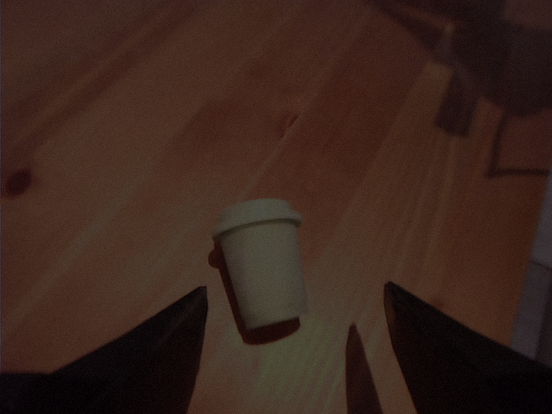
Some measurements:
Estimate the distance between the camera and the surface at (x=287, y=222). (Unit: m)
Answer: 0.147 m
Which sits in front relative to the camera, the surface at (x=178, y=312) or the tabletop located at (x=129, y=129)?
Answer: the surface at (x=178, y=312)
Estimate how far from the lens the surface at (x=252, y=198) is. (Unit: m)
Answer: 0.186 m
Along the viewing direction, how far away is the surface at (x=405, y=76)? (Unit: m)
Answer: 0.241 m
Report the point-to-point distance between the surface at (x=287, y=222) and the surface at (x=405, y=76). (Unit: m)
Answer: 0.148 m
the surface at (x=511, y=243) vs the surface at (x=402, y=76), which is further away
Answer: the surface at (x=402, y=76)
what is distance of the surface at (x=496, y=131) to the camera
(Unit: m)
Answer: 0.225 m
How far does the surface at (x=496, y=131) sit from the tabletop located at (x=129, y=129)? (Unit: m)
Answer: 0.202 m
